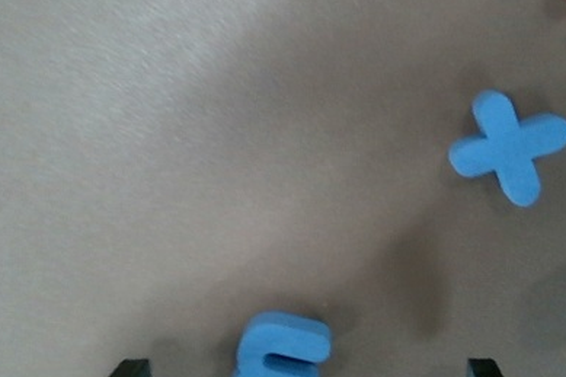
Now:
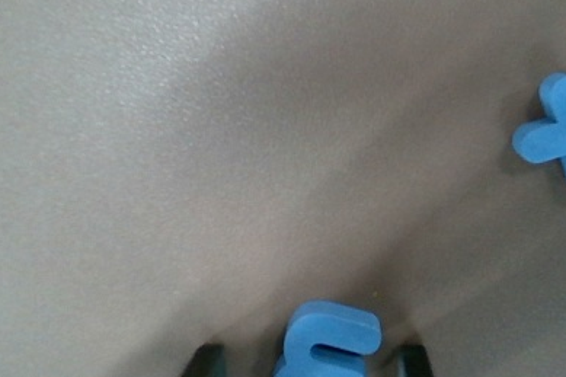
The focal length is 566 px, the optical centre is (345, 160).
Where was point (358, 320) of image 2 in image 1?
[309, 330]
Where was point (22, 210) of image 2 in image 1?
out of view
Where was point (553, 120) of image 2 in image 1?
[484, 135]
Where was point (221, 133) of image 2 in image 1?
[173, 154]
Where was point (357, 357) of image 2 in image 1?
[309, 365]
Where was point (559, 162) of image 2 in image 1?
[494, 174]
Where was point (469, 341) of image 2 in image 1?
[416, 346]
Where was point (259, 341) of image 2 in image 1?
[215, 351]
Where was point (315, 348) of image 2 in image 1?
[267, 357]
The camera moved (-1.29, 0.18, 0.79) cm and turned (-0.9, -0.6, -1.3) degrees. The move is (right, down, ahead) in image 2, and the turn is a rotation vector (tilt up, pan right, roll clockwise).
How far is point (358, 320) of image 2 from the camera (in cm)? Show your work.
In image 1: (309, 330)
Lens distortion: small
With the camera's turn undone = (309, 330) rotated by (0.9, 0.6, 1.3) degrees = (311, 319)
Shift in x = 311 − 358 = -47 px
Pixels from centre = 311 − 345 = -34 px
Depth = (focal length × move right − pixels from centre × move ahead) ÷ shift = (566 × (-1.29) − (-34) × 0.79) ÷ (-47) = (-730.14 − (-26.86)) ÷ (-47) = -703.28 ÷ (-47) = 15.0 cm
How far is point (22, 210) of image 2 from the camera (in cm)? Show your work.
In image 1: out of view, so can't triangulate
Depth ≈ 14.6 cm
